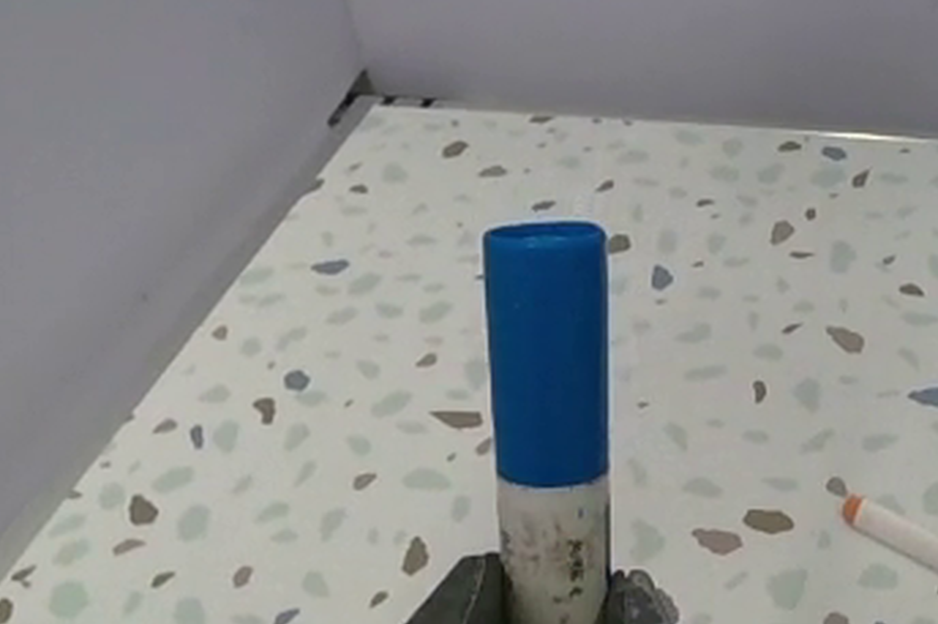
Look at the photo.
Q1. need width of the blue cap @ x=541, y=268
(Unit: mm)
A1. 14

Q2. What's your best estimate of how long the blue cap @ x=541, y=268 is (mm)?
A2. 32

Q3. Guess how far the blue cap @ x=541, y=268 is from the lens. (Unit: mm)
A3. 125

